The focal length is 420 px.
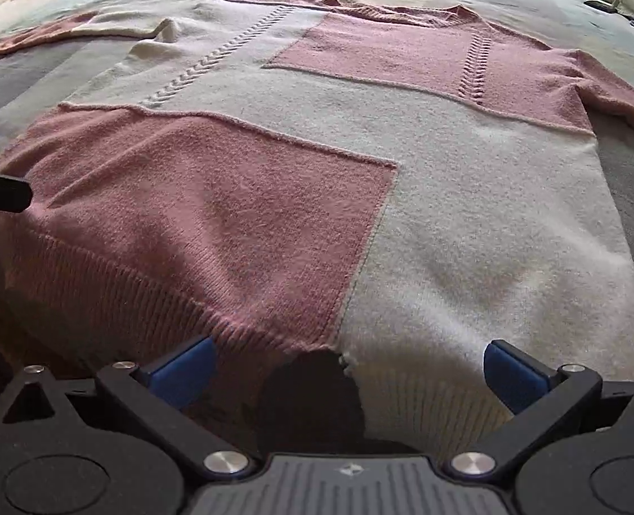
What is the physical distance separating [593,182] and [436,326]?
0.544 ft

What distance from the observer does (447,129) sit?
26.5cm

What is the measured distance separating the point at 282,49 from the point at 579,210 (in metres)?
0.29

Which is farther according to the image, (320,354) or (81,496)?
(320,354)

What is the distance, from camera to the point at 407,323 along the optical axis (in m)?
0.17

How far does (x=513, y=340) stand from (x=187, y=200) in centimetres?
17.4

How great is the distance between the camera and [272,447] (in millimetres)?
175

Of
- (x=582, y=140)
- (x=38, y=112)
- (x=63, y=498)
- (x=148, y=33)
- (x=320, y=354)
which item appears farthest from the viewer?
(x=148, y=33)

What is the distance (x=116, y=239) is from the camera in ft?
0.66

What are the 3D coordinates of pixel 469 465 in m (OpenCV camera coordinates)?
(0.023, 0.033, 0.057)

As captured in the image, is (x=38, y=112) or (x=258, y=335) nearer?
(x=258, y=335)

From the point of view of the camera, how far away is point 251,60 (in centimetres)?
33.9

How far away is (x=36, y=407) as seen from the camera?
0.07 metres

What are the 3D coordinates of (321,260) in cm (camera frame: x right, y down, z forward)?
(0.2, 0.1, 19.2)

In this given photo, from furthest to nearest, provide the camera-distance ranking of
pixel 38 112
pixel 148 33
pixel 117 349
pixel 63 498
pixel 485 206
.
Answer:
pixel 148 33 > pixel 38 112 > pixel 485 206 > pixel 117 349 > pixel 63 498

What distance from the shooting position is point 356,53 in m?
0.35

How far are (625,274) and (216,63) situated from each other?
0.35 meters

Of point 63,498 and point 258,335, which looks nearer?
point 63,498

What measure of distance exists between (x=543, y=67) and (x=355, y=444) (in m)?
0.39

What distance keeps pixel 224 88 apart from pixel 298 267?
18.3 cm

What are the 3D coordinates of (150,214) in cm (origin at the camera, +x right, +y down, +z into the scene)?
(-8.8, -2.2, 20.9)

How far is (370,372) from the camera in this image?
0.529 feet

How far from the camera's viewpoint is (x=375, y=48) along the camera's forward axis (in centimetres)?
36.0
